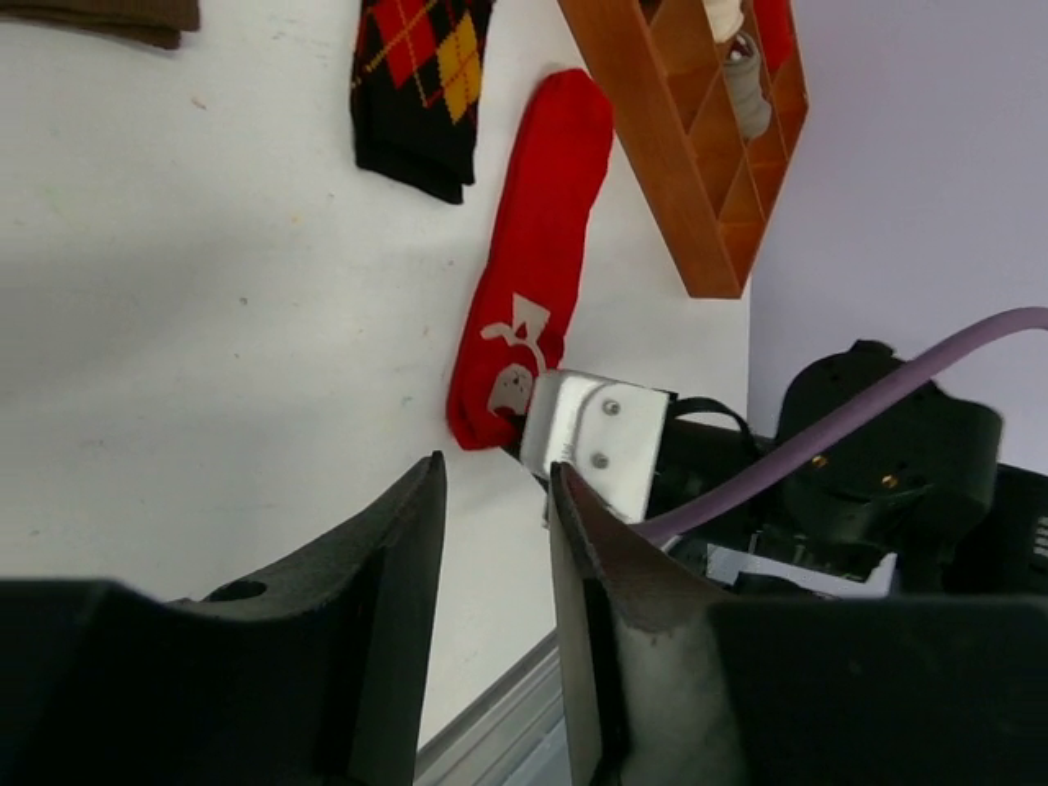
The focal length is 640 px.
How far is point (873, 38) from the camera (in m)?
0.621
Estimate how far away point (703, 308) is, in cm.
62.9
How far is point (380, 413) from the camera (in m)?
0.329
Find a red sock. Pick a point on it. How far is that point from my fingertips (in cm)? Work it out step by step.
Where the fingertips would meet: pixel (496, 473), depth ≈ 14.9 cm
Red sock: pixel (526, 295), depth ≈ 39.2 cm
Ahead = object depth − fingertip depth = 39.2 − 14.9 = 24.3 cm
Right of the fingertips ≈ 0.9 cm
Down from the fingertips ≈ -8.0 cm
Straight-line distance = √(ahead² + right² + down²) = √(24.3² + 0.9² + (-8.0)²) = 25.6 cm
